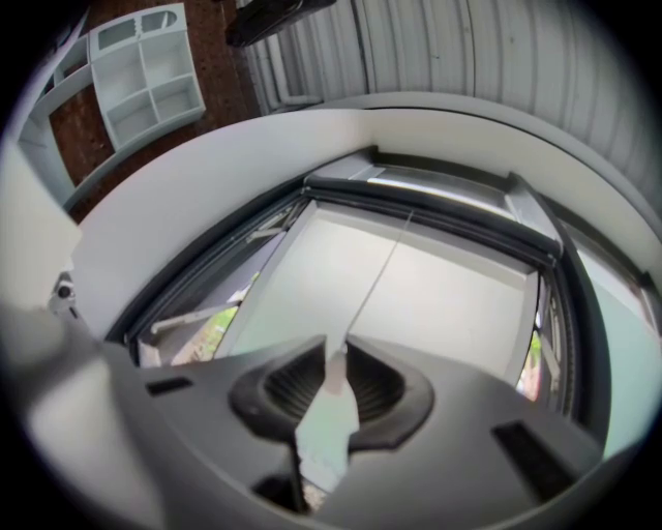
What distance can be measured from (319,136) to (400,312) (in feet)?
2.462

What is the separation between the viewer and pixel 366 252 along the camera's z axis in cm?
47.9

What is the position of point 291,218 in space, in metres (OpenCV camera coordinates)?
(-0.162, -0.157, 0.557)

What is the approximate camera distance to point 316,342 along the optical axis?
0.314 ft

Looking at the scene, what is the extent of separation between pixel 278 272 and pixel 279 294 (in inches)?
3.32

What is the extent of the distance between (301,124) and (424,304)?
29.34 inches

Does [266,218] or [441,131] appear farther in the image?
[441,131]

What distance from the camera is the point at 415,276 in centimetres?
39.9

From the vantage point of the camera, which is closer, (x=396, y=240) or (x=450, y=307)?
(x=450, y=307)

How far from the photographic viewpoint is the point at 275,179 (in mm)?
515

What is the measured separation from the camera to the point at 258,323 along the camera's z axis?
48.7 cm

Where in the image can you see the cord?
(377, 280)

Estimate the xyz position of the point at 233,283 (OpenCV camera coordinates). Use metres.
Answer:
(-0.360, 0.078, 0.493)

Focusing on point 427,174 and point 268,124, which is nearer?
point 268,124

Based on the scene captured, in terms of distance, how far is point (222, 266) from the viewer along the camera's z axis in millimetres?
427

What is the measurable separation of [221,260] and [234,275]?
0.105m

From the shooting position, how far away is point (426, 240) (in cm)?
42.5

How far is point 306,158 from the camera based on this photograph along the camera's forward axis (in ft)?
1.916
